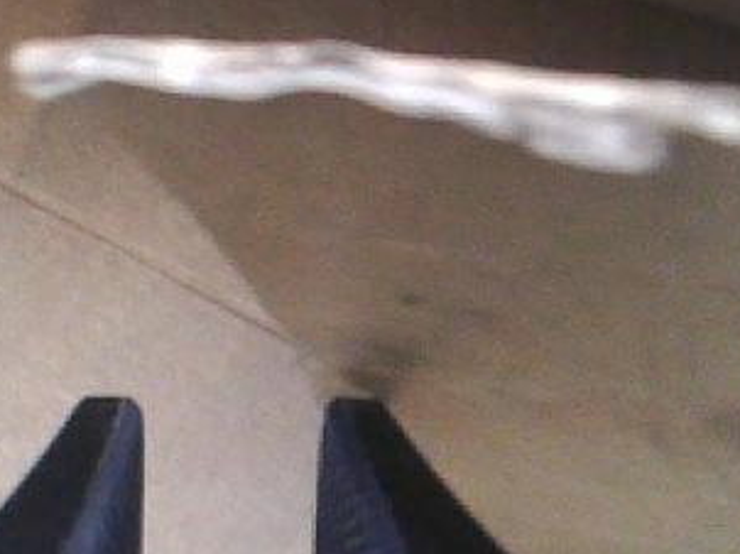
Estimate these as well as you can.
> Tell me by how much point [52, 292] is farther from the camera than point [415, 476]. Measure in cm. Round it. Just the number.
18
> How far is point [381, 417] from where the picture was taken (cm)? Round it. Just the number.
12
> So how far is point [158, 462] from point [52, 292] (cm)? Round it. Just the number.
5
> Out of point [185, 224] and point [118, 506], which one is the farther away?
point [185, 224]
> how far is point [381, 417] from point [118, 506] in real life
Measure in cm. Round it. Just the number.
3
